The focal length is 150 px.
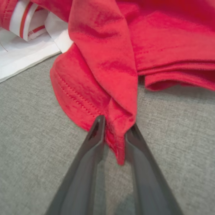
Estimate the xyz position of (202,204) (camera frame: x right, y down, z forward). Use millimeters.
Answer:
(47, 48, 70)

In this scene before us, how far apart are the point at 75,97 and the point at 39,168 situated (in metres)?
0.055

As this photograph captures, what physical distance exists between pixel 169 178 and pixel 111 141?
1.50 inches

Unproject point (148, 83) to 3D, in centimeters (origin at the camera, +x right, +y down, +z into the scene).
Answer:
(2.7, -1.6, 9.7)

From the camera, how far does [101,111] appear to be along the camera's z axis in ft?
0.337

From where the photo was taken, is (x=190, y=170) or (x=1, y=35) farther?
(x=1, y=35)

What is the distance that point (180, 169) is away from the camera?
79 mm

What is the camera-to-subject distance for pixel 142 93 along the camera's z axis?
0.350 ft

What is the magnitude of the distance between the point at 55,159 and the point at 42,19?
5.41 inches

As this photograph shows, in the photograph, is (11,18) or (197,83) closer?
(197,83)

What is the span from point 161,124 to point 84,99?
0.056 m

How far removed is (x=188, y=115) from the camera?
9.2 centimetres

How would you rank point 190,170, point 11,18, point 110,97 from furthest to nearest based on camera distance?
point 11,18, point 110,97, point 190,170

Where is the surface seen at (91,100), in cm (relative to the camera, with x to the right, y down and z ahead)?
(-1.2, -0.5, 10.5)

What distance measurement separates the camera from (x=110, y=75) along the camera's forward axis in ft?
0.315

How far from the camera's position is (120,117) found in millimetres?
90

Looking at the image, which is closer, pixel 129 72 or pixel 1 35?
pixel 129 72

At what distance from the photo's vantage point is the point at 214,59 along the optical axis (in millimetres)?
81

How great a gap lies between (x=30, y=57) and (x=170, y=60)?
5.28 inches

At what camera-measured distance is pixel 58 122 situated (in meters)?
0.112

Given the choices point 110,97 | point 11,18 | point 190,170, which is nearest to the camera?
point 190,170

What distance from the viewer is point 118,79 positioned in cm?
9.5
